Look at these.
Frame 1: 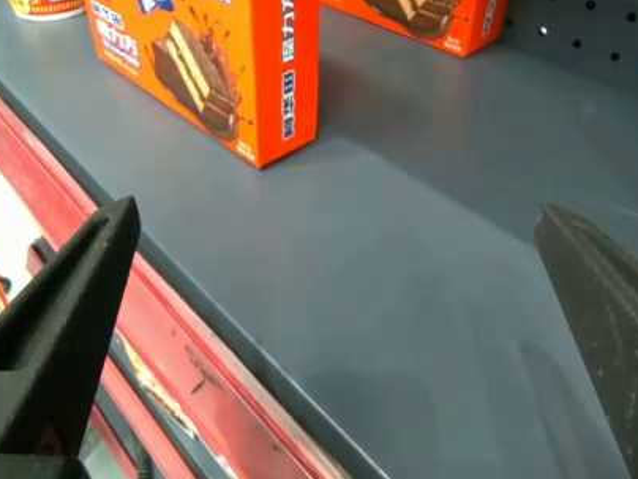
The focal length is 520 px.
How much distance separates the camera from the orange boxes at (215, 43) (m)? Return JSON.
{"answer_m": 0.250}
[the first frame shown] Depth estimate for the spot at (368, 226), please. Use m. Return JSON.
{"answer_m": 0.245}
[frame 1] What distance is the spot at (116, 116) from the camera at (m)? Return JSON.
{"answer_m": 0.308}
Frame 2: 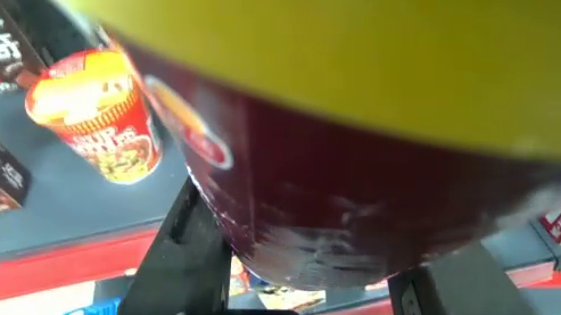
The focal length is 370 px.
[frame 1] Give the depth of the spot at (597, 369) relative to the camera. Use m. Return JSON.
{"answer_m": 0.099}
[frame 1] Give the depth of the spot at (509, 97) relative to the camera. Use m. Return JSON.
{"answer_m": 0.318}
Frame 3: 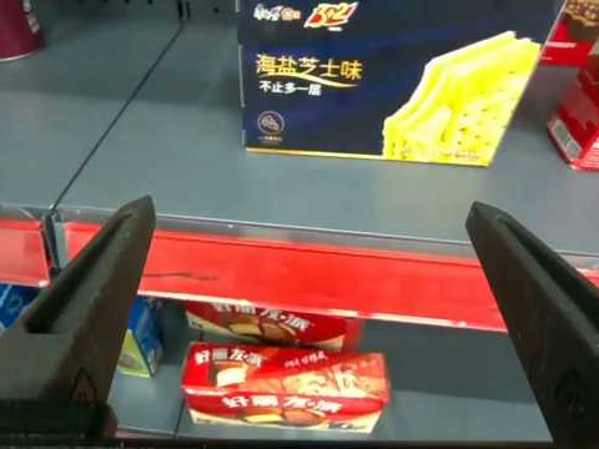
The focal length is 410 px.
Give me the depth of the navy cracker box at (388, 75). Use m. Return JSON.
{"answer_m": 0.234}
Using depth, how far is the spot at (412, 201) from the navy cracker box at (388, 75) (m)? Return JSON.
{"answer_m": 0.075}
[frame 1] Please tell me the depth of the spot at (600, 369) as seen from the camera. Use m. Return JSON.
{"answer_m": 0.099}
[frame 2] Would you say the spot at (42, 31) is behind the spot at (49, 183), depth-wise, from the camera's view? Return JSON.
{"answer": true}
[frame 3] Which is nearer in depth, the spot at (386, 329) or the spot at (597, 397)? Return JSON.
{"answer": "spot at (597, 397)"}
